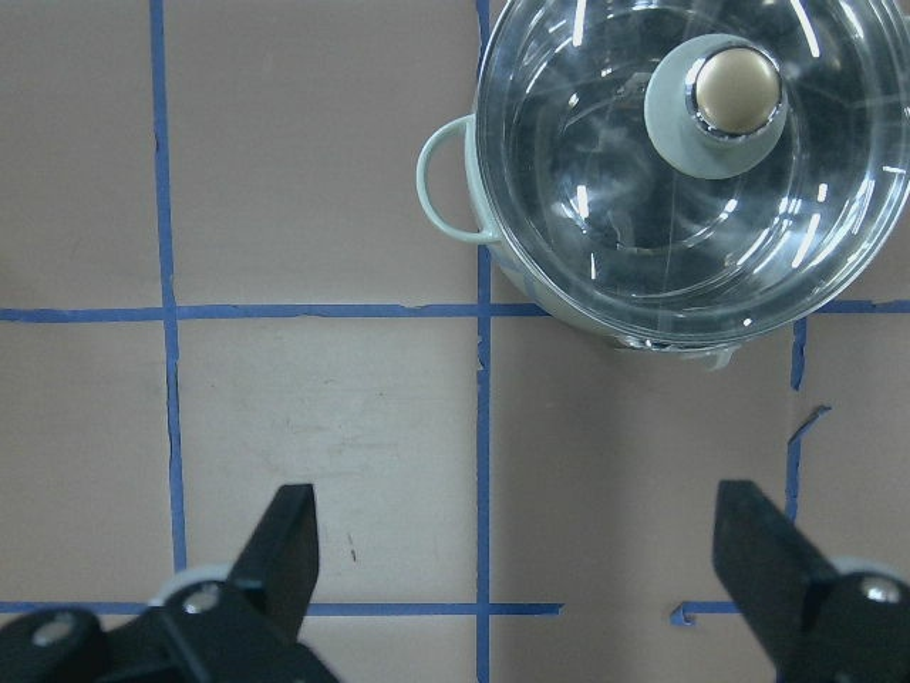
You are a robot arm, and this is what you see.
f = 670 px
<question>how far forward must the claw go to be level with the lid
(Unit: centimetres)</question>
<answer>About 18.5 centimetres.</answer>
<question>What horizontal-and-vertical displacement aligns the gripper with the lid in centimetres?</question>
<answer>9.3 centimetres right, 8.9 centimetres up.</answer>
